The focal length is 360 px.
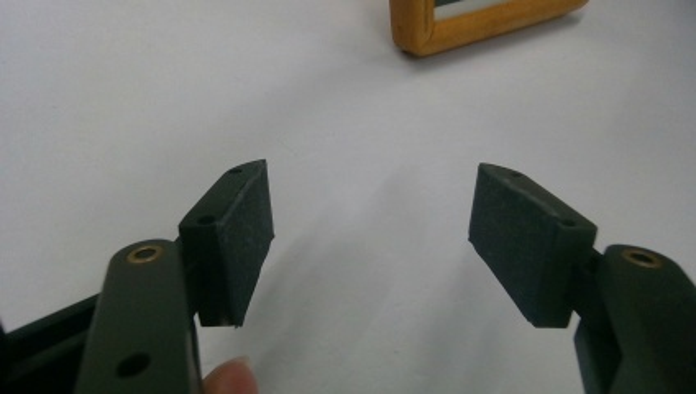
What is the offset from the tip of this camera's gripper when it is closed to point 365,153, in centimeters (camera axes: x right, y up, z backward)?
(0.3, 1.4, -4.6)

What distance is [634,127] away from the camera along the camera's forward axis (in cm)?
17.2

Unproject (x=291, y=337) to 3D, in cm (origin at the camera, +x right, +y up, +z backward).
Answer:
(-1.8, -4.5, -11.5)

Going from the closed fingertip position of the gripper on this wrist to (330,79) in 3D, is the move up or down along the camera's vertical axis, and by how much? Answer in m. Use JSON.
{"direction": "up", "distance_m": 0.053}

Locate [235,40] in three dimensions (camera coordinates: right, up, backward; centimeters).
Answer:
(-5.8, 8.1, -18.2)

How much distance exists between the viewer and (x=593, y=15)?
21.3cm

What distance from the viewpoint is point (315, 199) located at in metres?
0.140

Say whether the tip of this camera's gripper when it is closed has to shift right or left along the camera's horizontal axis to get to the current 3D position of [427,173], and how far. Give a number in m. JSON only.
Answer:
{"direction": "right", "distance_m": 0.029}

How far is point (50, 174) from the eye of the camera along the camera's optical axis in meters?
0.138

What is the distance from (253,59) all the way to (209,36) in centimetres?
2.9

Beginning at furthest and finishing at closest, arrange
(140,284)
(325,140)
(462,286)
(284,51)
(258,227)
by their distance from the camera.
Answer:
(284,51) > (325,140) > (462,286) > (258,227) > (140,284)

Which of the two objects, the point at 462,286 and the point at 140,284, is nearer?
the point at 140,284

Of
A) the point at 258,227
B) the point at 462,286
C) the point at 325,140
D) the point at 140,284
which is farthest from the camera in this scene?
the point at 325,140

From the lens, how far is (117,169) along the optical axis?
0.462ft

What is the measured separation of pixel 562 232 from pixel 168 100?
0.161m

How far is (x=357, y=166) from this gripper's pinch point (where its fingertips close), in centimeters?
4.3

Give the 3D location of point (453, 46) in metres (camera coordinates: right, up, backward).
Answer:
(0.055, 0.078, -0.184)

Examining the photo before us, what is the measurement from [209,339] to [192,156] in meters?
0.073

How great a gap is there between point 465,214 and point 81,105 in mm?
171

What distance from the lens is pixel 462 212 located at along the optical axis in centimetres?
14.2

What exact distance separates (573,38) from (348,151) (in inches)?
6.19

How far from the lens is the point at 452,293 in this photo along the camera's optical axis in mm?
126

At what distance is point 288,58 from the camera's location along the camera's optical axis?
179 mm

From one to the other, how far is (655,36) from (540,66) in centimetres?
8.4

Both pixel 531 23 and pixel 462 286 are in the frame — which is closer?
pixel 462 286

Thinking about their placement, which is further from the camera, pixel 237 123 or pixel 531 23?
pixel 531 23

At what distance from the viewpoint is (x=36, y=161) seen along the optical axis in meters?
0.140
